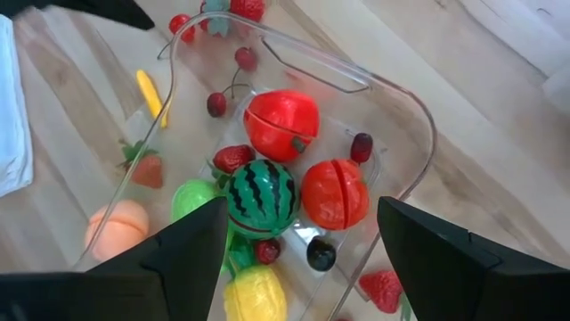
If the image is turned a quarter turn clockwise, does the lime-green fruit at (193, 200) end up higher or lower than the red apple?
higher
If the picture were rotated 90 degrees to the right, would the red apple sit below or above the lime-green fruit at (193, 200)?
below
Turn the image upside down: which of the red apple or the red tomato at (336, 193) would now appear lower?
the red apple
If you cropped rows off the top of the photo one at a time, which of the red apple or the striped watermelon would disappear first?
the red apple
